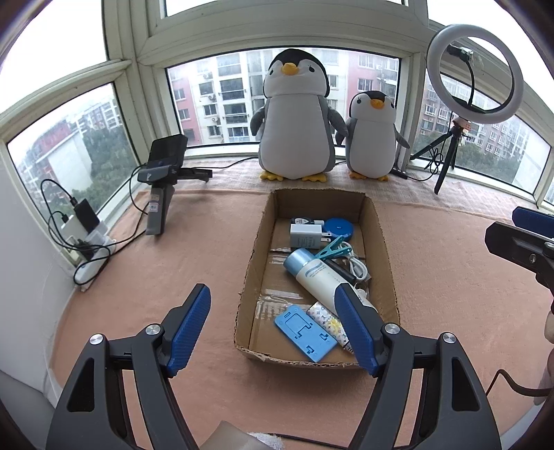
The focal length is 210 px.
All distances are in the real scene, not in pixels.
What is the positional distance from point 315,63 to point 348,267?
1.283 feet

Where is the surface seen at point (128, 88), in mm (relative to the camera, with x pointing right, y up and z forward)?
(-384, 379, 375)

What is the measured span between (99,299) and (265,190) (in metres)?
0.395

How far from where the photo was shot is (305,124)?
1.257 ft

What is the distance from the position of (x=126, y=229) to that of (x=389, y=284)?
19.44 inches

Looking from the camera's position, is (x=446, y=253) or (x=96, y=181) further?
(x=96, y=181)

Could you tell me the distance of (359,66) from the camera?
1.219 ft

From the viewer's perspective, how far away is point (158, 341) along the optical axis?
0.225 ft

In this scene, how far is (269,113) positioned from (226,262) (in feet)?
1.008

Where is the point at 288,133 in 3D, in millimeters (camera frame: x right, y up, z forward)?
(30, 197, 399)

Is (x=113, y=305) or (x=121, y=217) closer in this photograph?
(x=113, y=305)

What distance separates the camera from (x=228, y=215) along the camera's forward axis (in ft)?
1.294

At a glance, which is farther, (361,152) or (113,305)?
(361,152)

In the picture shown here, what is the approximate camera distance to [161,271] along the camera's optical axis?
313mm

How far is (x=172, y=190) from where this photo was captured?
40.7 cm

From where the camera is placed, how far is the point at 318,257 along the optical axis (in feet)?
0.943

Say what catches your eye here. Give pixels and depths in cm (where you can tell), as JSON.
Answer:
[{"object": "round blue tape measure", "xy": [340, 228], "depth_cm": 32.2}, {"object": "cardboard box", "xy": [249, 277], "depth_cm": 24.3}, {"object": "flat blue phone stand", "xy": [305, 332], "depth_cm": 22.4}, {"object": "teal clothes peg", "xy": [331, 249], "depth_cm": 29.3}, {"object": "white plug charger", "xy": [306, 235], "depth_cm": 29.8}, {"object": "coiled white cable", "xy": [357, 265]}]

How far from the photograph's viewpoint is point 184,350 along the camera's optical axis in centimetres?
7.4
